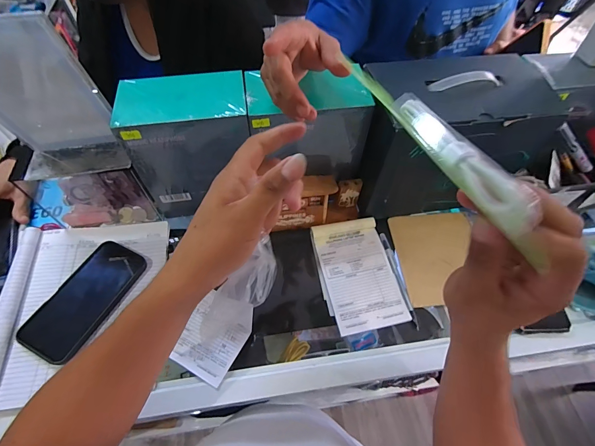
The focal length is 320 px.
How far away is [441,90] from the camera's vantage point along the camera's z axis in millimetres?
406

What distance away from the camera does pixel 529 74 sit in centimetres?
42.7

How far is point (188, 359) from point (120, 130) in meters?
0.30

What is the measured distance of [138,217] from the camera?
20.72 inches

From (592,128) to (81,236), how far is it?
2.636 ft

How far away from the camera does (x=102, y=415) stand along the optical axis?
0.28 meters

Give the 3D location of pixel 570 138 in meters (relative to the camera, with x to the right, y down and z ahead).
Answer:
(0.406, -0.126, 0.471)

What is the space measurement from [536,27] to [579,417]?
5.192ft

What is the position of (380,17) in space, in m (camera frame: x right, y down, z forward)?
(0.150, -0.373, 0.576)

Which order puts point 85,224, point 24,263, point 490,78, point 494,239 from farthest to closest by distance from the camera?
1. point 85,224
2. point 24,263
3. point 490,78
4. point 494,239

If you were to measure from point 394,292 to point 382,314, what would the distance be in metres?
0.04

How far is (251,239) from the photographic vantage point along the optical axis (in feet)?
0.83

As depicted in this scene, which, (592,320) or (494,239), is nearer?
(494,239)

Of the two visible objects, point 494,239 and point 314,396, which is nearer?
point 494,239

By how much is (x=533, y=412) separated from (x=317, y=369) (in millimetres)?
1435

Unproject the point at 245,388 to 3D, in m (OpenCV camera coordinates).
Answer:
(-0.067, 0.213, 0.407)

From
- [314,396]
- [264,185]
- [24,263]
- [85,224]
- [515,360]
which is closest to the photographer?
[264,185]

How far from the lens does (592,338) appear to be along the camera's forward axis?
468 millimetres

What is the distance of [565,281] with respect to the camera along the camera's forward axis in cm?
20.0

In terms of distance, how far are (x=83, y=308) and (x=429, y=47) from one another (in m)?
0.73

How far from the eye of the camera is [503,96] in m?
0.40

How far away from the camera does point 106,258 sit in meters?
0.48

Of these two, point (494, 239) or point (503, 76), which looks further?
point (503, 76)
